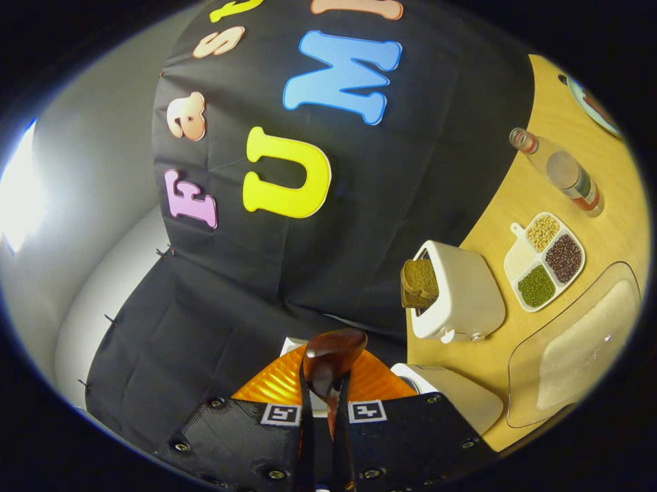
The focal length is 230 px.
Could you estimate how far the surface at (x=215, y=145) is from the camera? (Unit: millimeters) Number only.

633

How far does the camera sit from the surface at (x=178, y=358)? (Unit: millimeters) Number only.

766

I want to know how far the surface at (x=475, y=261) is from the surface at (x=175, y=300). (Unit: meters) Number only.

1.351

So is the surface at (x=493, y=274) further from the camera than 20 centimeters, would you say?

Yes

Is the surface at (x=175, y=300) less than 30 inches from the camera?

No

